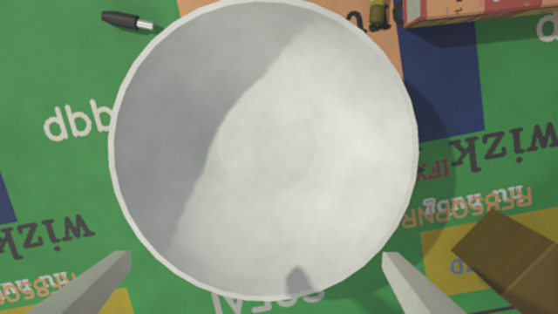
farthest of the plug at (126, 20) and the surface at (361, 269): the surface at (361, 269)
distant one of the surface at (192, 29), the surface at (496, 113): the surface at (496, 113)
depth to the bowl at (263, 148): 23 centimeters
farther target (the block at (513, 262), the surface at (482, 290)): the surface at (482, 290)
